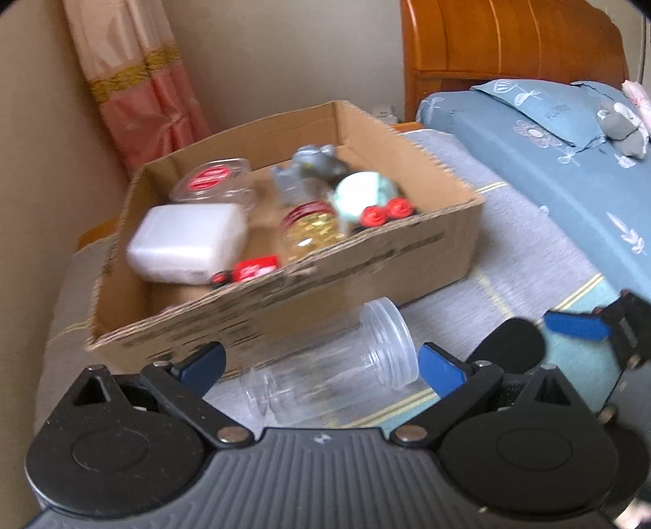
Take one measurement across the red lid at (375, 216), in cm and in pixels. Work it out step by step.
Actual size: about 1.9 cm
Opposite edges: (360, 216), (387, 216)
Size in pixels = 387 - 360 = 27 px
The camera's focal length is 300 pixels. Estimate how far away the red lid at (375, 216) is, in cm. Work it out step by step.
Depth = focal length * actual size / size in pixels = 300 * 1.9 / 27 = 21.1 cm
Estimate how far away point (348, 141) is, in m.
0.342
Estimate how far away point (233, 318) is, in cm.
15.0
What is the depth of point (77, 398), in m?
0.063
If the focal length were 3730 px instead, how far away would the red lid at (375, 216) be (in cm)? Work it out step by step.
Depth = focal length * actual size / size in pixels = 3730 * 1.9 / 27 = 262.5 cm
